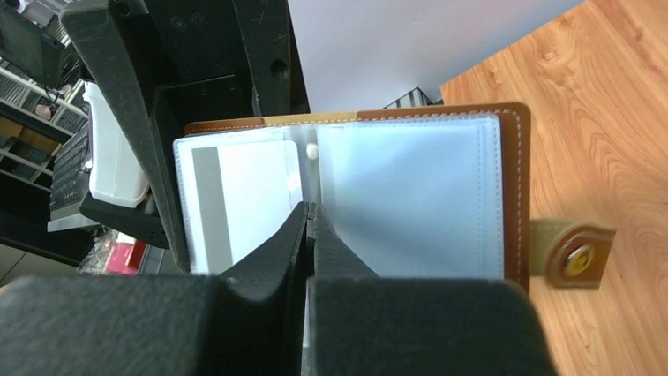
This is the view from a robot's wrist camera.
Suppose the image were accidentally flipped top-to-bottom. On which side of centre would the brown leather at (513, 113) then be, left or right?
[A] right [B] left
A
Hit the strap at (570, 244) from its right side, as seen in the image: would it move toward the picture's middle?
[A] yes [B] no
A
